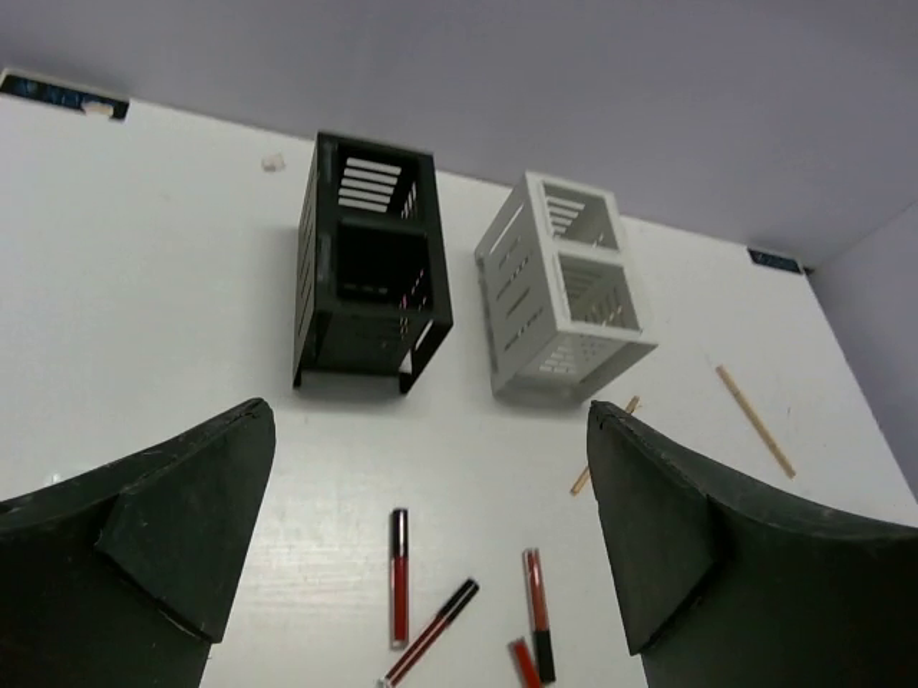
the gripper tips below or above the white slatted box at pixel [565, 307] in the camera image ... below
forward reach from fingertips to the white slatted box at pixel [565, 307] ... 25.4cm
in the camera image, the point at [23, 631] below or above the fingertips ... below
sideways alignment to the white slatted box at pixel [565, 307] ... 10.4cm to the right
